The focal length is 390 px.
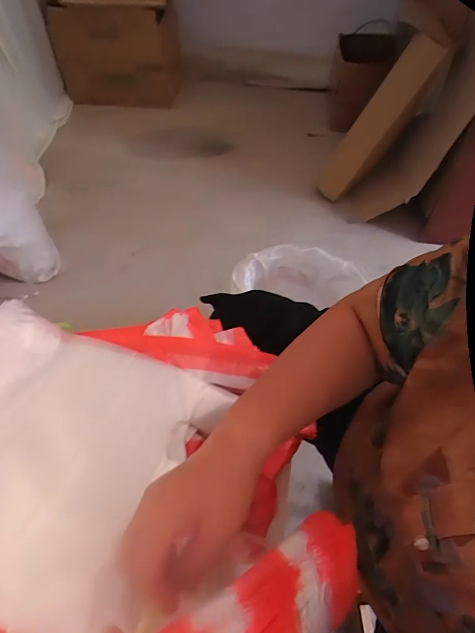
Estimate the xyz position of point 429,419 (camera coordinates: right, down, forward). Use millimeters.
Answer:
(159, 85, 320)

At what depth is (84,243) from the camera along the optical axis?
1.464m

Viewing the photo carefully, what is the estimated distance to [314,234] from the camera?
1416mm

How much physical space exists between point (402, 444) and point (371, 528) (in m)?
0.153

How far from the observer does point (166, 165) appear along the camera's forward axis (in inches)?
63.21

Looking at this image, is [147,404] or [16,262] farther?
[16,262]

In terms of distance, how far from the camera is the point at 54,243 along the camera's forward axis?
4.738 feet

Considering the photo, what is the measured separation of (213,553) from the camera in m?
0.285

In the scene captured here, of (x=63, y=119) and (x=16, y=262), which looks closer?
(x=16, y=262)

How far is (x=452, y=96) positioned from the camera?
3.296ft

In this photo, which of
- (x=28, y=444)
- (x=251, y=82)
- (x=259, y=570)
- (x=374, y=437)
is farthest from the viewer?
(x=251, y=82)

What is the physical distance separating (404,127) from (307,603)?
1282 mm

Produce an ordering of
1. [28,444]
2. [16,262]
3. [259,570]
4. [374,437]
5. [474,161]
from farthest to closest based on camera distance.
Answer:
1. [16,262]
2. [474,161]
3. [374,437]
4. [28,444]
5. [259,570]

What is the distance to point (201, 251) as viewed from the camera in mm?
1221

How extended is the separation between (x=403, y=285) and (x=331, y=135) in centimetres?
147.6

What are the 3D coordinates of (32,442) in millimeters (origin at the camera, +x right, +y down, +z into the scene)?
(-223, 137, 421)

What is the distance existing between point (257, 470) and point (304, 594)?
3.42 inches

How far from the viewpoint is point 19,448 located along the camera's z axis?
1.364ft

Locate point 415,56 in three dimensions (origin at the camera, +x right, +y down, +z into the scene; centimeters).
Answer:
(47.8, -69.7, 104.1)

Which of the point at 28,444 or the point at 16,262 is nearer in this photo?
the point at 28,444

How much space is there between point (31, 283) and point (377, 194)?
46.22 inches

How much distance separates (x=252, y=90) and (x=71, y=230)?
1016 millimetres

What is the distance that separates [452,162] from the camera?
1086 mm
